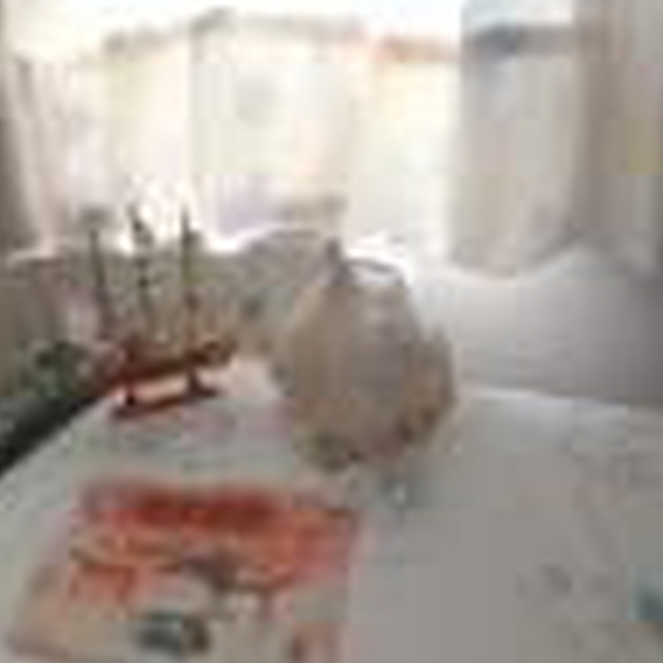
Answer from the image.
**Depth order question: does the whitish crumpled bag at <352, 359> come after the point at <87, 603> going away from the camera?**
yep

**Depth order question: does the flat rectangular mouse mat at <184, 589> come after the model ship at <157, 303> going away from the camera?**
nope

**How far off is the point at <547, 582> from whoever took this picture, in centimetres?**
42.4cm

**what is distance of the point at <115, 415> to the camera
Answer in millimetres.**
651mm

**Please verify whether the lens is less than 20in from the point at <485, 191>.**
nope

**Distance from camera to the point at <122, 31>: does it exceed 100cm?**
nope

